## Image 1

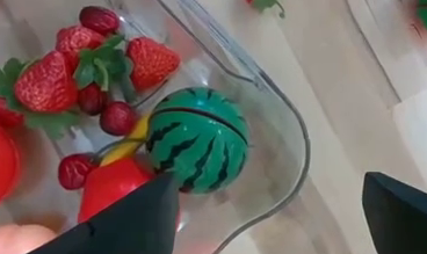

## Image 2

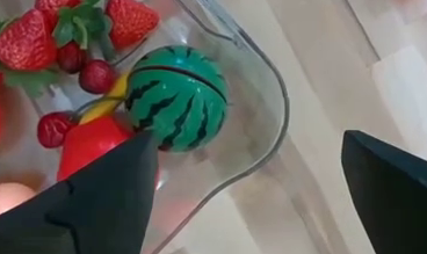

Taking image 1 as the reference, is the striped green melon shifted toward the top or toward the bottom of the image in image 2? Toward the top.
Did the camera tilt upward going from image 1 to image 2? No.
